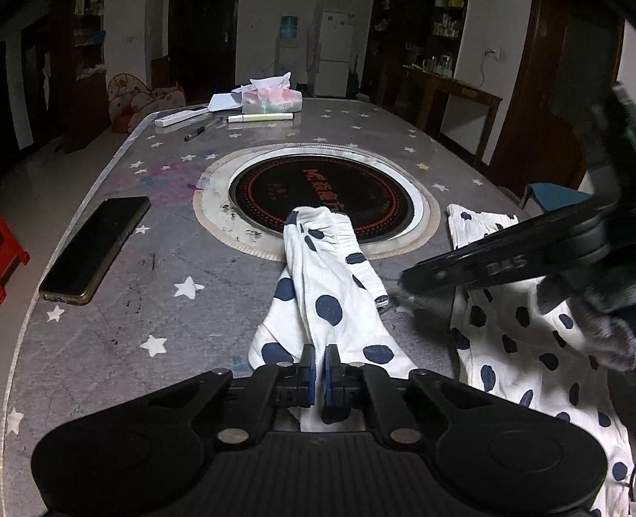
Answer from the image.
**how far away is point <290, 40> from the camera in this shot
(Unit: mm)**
around 3286 mm

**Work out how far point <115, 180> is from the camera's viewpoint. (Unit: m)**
around 0.359 m

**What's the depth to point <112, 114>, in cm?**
around 259.4 cm

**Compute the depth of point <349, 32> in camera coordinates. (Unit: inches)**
around 120.8 in

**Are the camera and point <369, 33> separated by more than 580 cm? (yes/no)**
no

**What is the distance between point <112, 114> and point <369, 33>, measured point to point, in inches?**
around 153.0 in

